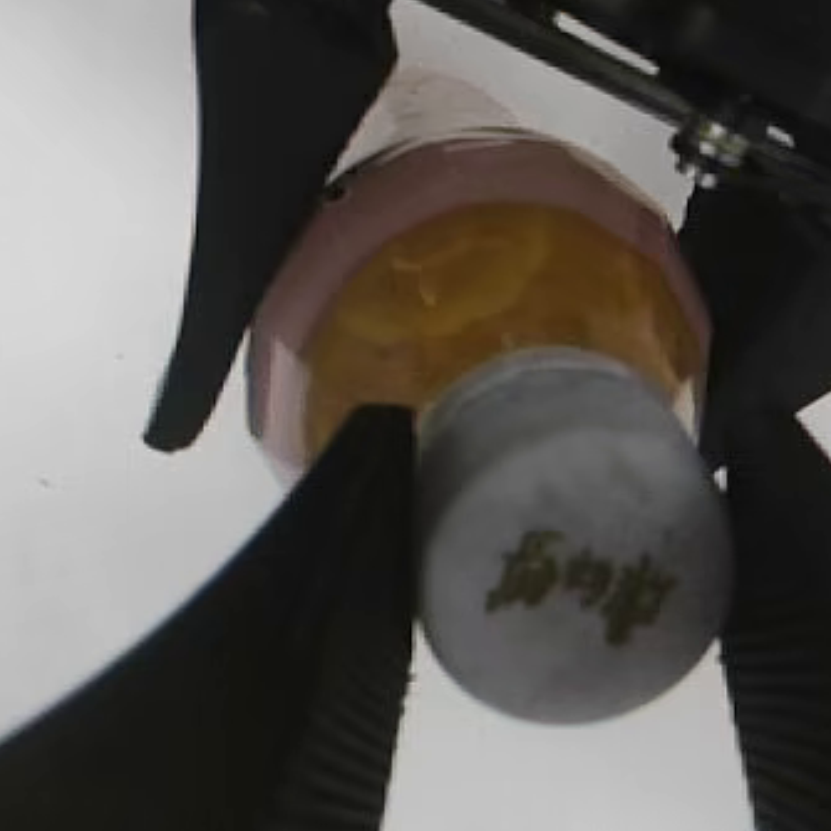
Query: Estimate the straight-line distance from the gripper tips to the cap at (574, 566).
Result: 1.3 cm
